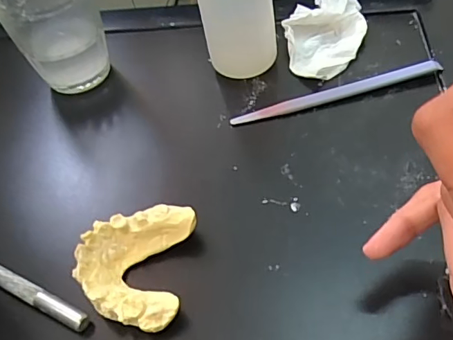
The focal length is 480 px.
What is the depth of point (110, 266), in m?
0.216
